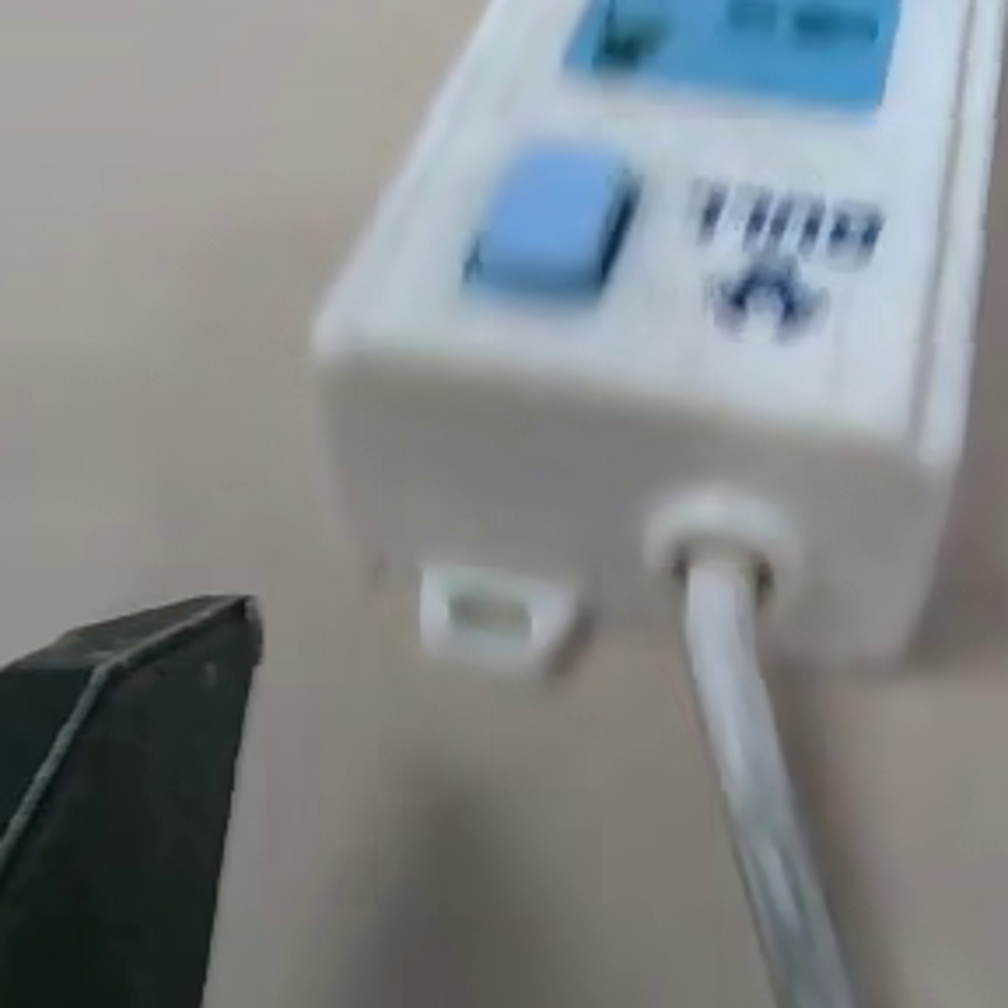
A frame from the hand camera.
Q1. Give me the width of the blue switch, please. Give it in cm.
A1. about 1.2 cm

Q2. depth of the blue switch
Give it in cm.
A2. about 12.4 cm

